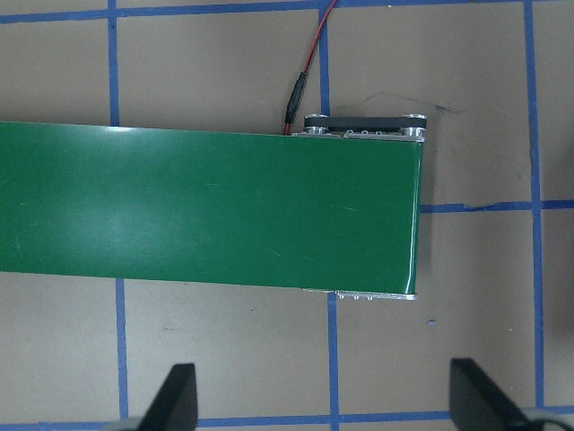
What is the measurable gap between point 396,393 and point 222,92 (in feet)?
1.321

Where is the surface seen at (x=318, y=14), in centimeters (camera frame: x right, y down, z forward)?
(3.0, -22.7, 47.5)

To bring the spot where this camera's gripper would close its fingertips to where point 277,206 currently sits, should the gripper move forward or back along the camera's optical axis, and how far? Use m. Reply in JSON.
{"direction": "forward", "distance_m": 0.251}

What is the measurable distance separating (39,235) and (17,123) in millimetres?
114

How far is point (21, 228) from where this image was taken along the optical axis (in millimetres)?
410

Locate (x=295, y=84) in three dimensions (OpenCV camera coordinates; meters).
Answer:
(0.004, -0.145, 0.471)

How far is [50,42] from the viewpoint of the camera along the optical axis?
0.476 m

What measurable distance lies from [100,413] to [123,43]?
16.91 inches

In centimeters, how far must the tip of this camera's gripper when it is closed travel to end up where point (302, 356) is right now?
33.8

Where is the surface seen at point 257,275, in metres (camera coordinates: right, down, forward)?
(-0.034, 0.062, 0.410)

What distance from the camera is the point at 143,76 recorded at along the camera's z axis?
1.563 ft

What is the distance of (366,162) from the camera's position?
40.7cm

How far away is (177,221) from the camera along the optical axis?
0.412m

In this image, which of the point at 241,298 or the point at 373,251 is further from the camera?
the point at 241,298

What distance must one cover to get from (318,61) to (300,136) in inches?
4.82

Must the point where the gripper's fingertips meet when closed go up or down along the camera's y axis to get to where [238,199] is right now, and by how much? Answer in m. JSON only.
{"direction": "up", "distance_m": 0.073}

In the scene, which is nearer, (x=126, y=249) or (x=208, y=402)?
(x=126, y=249)

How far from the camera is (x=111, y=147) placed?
1.351 feet

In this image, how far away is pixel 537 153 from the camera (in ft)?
1.565

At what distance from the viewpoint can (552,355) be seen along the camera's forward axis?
1.575 feet

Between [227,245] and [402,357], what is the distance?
24.5 centimetres

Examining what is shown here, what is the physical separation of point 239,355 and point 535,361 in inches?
13.56

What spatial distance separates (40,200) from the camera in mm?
411

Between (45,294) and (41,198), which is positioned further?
(45,294)

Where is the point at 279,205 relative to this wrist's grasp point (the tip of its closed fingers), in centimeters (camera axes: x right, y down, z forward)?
(-2.4, -6.8, 25.1)
